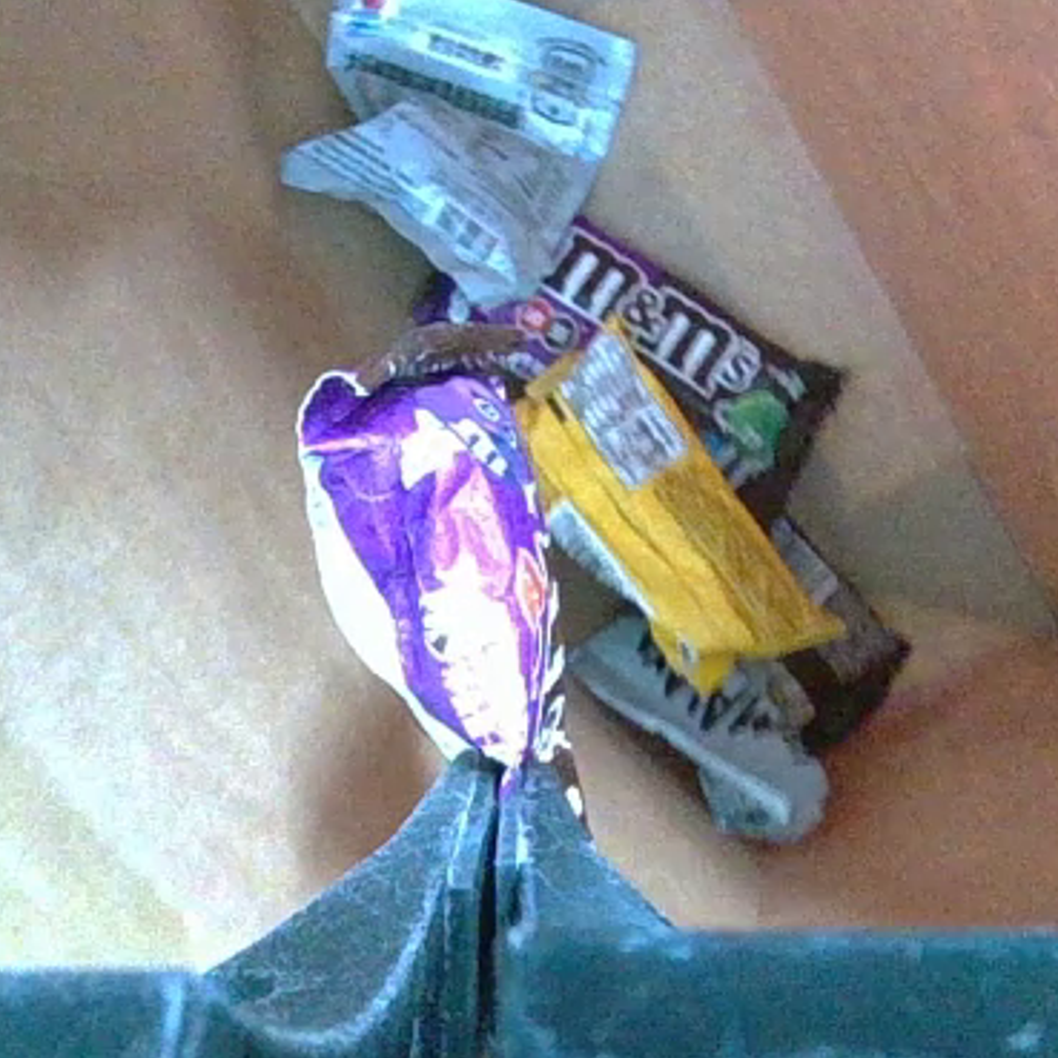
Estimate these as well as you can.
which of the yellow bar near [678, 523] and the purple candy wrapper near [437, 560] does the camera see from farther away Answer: The yellow bar, it's more distant.
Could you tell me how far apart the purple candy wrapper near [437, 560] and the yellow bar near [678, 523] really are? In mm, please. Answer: The distance is about 193 mm.
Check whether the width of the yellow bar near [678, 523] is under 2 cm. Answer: Nope
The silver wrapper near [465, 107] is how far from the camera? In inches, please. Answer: Somewhere near 13.2 in.
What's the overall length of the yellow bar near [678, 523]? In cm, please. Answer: around 10.5 cm
